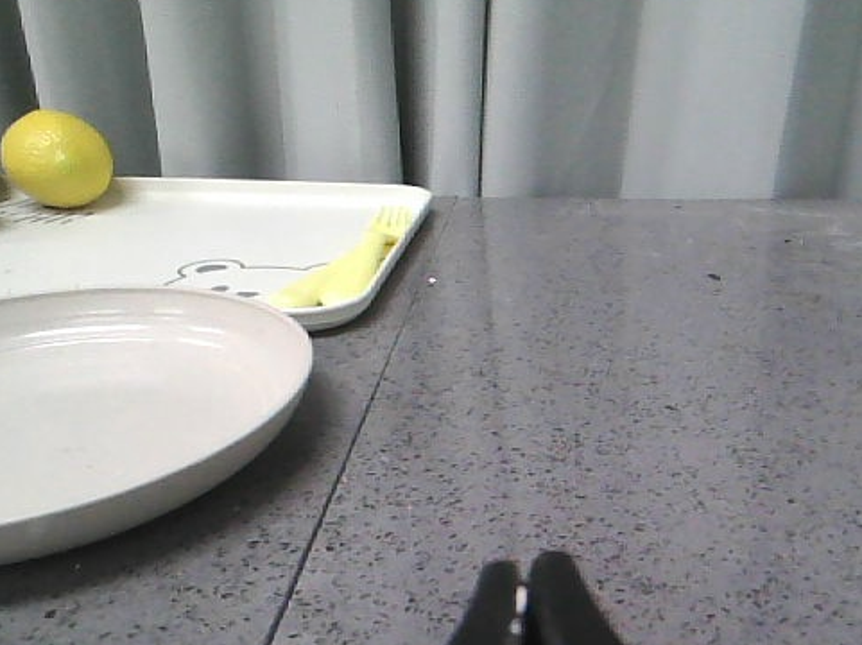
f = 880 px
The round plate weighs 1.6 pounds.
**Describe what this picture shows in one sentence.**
A speckled gray tabletop holds a round white plate and a white tray with a lemon and a pale yellow fork on it, with gray curtains behind.

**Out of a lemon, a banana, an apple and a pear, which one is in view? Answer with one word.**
Lemon

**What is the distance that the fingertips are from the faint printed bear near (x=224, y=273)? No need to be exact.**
0.44 meters.

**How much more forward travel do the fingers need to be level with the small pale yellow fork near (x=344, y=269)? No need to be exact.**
0.37 meters.

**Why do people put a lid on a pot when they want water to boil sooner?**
The lid keeps heat from escaping, so the water warms up faster.

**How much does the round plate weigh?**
The round plate weighs 1.6 pounds.

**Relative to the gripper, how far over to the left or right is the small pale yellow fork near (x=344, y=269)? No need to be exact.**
Left: 0.10 meters.

